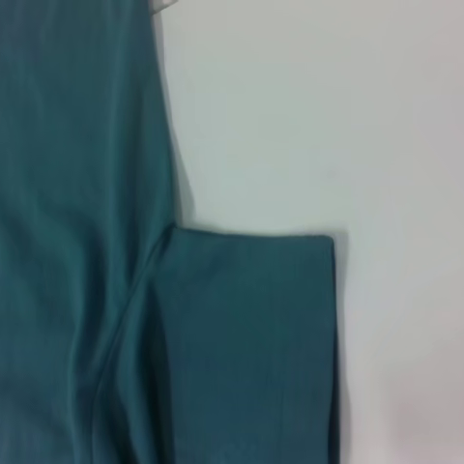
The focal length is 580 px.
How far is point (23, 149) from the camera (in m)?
0.359
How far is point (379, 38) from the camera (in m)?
0.268
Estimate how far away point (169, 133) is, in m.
0.309
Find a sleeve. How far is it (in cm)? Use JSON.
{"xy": [252, 338], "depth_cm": 25.3}
